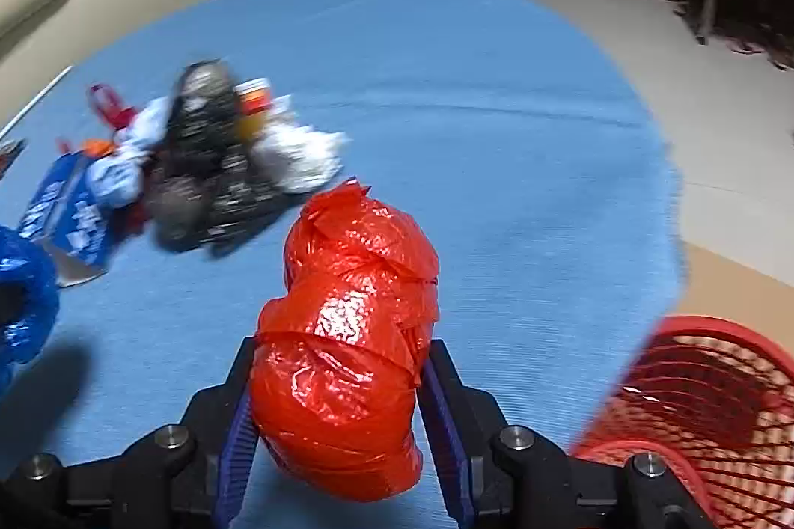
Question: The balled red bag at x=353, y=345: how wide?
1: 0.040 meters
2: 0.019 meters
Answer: 1

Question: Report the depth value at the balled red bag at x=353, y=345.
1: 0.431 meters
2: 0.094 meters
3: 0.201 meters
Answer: 2

